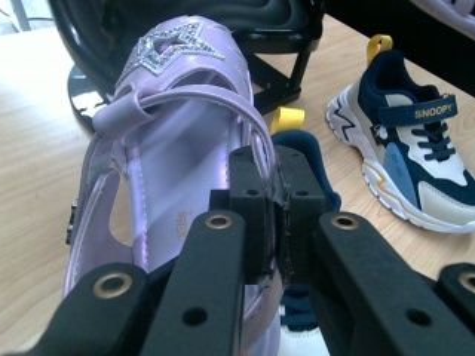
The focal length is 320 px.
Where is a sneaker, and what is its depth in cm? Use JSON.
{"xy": [388, 113], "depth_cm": 32.8}
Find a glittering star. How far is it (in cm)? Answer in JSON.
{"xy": [161, 46], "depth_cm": 13.3}
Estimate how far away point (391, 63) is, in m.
0.358
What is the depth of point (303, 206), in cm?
8.3
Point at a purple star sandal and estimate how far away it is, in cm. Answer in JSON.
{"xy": [181, 116], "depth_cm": 13.1}
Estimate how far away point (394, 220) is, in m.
0.334
